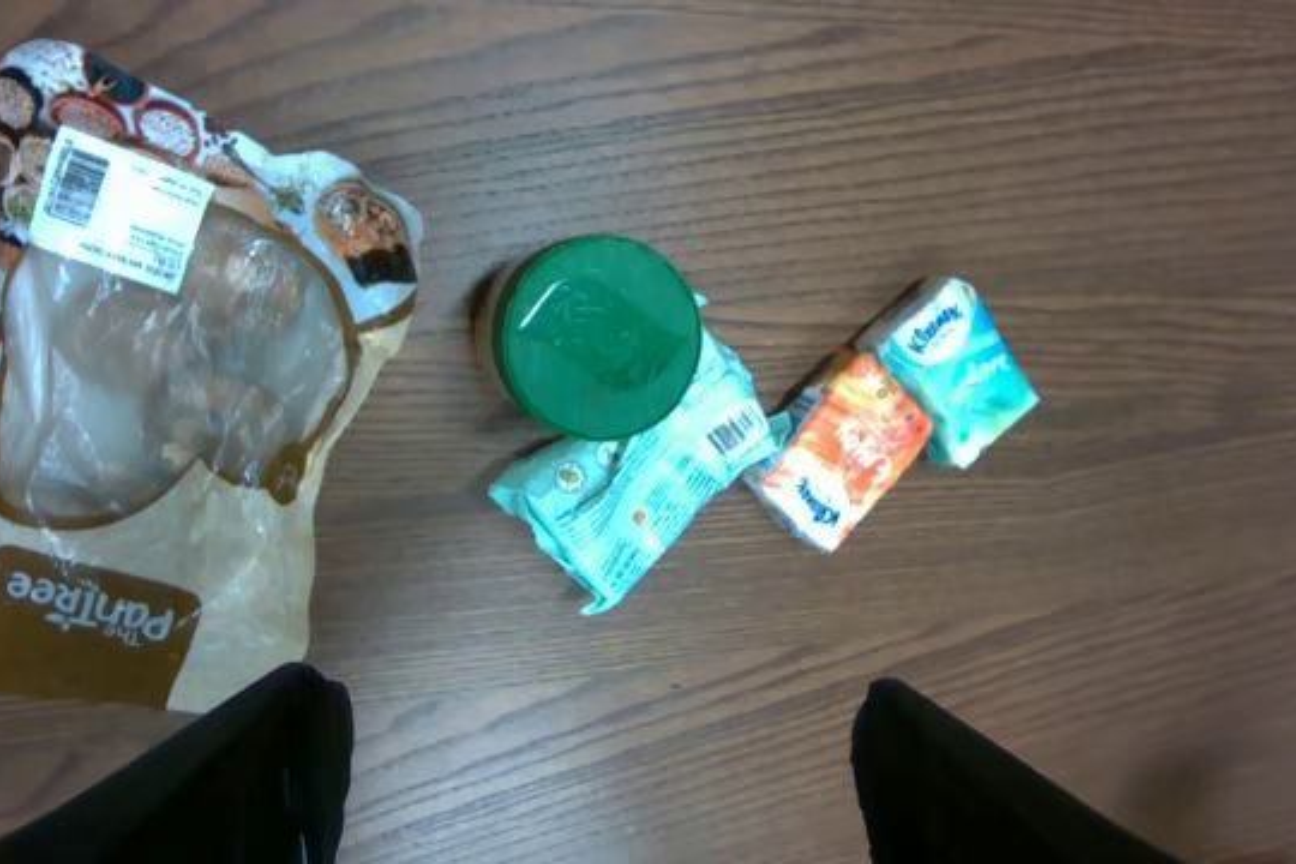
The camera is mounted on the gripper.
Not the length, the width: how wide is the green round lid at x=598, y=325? 6.6 cm
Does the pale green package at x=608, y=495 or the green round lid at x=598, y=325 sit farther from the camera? The pale green package
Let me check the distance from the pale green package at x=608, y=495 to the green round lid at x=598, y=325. 8.1 cm
